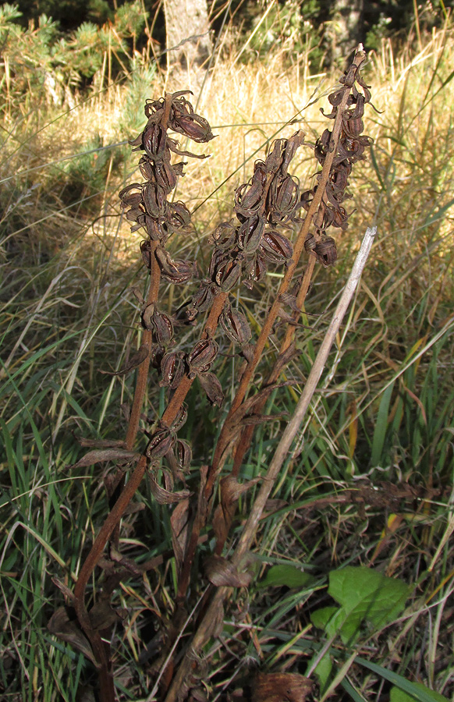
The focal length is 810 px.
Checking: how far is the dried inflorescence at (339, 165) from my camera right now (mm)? Roughly 286 millimetres.
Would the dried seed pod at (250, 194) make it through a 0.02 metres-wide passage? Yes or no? Yes.
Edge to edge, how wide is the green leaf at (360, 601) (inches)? Roughly 1.1 inches.
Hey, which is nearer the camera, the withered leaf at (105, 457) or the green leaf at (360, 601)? The withered leaf.
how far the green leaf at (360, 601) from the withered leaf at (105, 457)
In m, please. Roughly 0.134 metres.
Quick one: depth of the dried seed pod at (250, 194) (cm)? Roughly 24.4 centimetres.
